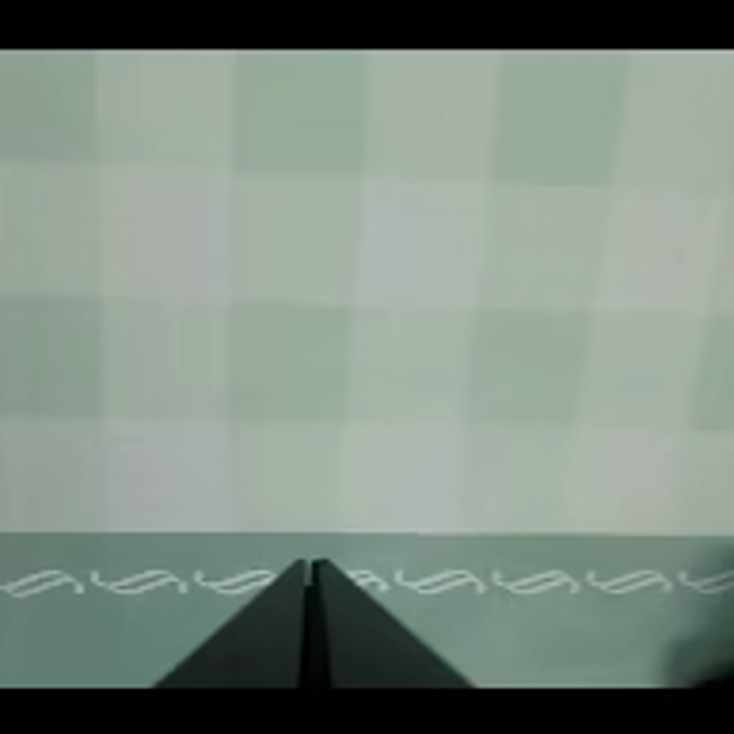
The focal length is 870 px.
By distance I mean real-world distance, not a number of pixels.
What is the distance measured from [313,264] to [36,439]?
116 millimetres

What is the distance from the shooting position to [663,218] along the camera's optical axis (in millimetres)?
324

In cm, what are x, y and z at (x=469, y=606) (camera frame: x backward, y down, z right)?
(-34.6, 9.6, 4.1)

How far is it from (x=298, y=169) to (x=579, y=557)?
0.611ft

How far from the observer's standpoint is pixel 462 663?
351 mm

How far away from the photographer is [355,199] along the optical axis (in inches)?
11.87

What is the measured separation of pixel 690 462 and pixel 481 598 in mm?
98

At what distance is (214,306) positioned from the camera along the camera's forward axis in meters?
0.301

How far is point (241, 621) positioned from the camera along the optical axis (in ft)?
0.502

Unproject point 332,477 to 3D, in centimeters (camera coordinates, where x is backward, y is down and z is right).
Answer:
(-32.4, 4.1, -1.3)

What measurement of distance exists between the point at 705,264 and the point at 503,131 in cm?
9.1

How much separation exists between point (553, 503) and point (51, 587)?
0.638 ft

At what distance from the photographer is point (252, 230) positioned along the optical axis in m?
0.297

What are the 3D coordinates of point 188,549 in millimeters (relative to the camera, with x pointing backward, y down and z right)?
(-320, 69, -67)

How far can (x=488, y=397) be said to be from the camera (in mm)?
328

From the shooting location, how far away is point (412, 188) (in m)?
0.305

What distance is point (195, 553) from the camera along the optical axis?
0.321 meters

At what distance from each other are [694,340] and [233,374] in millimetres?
172
